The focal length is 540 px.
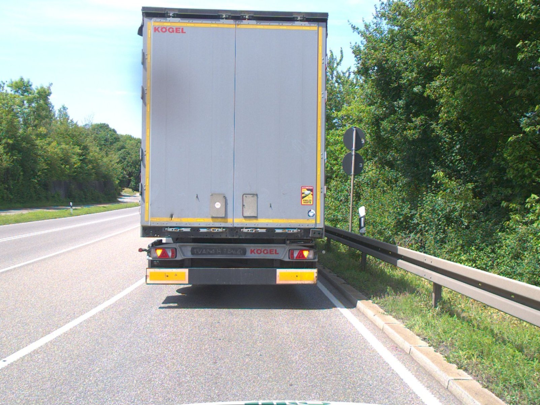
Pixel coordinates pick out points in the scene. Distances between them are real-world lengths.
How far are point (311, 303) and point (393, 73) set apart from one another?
8538 millimetres

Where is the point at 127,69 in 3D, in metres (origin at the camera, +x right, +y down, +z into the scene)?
(-1.93, -1.71, 7.32)

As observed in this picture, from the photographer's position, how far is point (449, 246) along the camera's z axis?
12162 millimetres

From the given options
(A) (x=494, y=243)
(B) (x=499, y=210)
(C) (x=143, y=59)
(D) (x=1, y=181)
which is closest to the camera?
(C) (x=143, y=59)

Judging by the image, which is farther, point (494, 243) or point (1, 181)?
point (1, 181)

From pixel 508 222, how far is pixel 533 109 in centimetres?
190

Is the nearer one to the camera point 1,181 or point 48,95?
point 1,181

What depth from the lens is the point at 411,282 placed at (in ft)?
30.9

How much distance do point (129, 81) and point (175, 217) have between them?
184 cm

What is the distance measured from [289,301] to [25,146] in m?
51.1

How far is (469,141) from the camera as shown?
1319 cm

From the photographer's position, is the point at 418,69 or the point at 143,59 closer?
the point at 143,59

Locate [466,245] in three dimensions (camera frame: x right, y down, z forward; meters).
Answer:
(4.20, 0.87, 11.73)

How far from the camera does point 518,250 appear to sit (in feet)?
31.3

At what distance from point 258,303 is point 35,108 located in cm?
6287

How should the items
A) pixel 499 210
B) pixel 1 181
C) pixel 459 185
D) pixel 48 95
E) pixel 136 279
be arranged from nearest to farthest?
pixel 136 279 → pixel 499 210 → pixel 459 185 → pixel 1 181 → pixel 48 95

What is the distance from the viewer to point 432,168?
14468 mm

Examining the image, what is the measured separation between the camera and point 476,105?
11350 millimetres

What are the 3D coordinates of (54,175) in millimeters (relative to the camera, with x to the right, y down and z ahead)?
(-26872, -3187, 67528)

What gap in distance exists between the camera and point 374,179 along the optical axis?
19647 millimetres

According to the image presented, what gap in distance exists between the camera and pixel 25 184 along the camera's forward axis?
56.0 m

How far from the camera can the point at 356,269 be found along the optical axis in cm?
1079

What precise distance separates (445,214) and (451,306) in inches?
272
